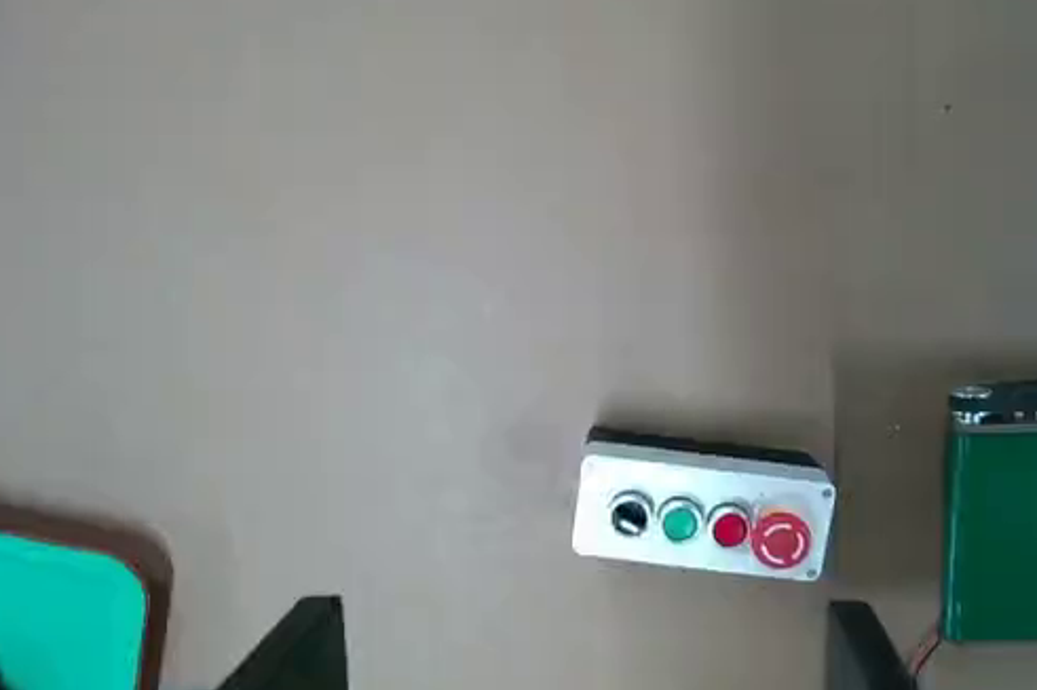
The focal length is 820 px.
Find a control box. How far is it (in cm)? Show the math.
Location: (670, 503)
Opposite edges: (580, 490), (831, 521)
Apparent size = √((831 − 580)² + (521 − 490)²) = 253 px
Real size ≈ 16.9 cm
Distance = focal length × real size ÷ apparent size = 820 × 16.9 ÷ 253 = 54.8 cm
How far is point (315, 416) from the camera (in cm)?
60.0
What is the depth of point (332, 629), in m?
0.14
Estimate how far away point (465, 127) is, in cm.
56.3
